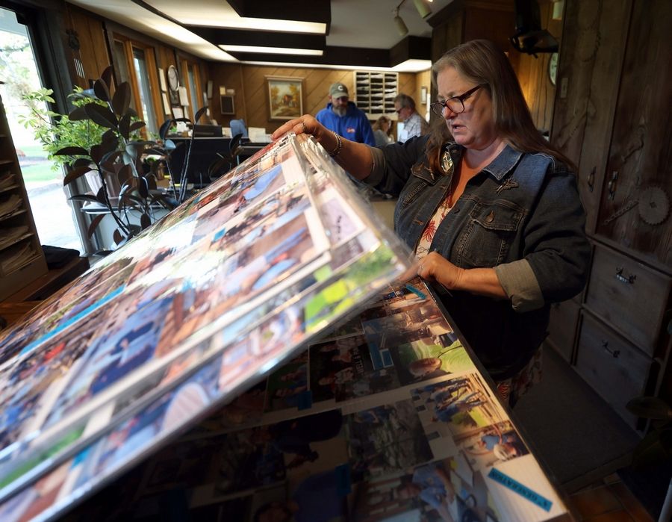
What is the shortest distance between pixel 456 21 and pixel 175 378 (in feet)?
16.5

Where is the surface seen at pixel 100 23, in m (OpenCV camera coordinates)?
(-2.15, -2.17, 3.57)

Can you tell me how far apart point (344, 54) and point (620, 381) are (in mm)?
7321

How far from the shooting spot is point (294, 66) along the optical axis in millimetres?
7883

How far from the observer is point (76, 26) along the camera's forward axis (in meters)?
3.19

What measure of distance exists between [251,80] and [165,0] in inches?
191

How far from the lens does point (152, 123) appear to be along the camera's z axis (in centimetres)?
479

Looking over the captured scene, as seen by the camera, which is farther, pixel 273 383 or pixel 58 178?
pixel 58 178

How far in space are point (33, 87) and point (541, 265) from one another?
360 centimetres

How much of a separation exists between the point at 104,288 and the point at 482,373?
559mm

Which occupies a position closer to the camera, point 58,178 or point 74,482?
point 74,482

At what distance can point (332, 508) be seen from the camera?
1.43ft

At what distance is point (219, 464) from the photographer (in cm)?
50

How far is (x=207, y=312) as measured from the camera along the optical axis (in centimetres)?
31

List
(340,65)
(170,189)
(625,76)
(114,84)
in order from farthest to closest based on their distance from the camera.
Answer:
(340,65) > (114,84) > (170,189) > (625,76)

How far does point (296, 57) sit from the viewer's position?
6984 mm

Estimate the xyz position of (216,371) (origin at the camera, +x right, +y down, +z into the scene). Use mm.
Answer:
(-82, 76, 269)

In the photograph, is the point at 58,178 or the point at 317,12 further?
the point at 317,12

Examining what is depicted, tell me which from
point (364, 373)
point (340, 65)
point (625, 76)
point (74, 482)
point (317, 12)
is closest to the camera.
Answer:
point (74, 482)

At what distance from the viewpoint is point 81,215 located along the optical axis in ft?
10.9

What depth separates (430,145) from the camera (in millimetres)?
1104

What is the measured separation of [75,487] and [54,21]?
12.6ft

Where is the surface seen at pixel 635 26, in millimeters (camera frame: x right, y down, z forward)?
(1286, -1006, 1678)
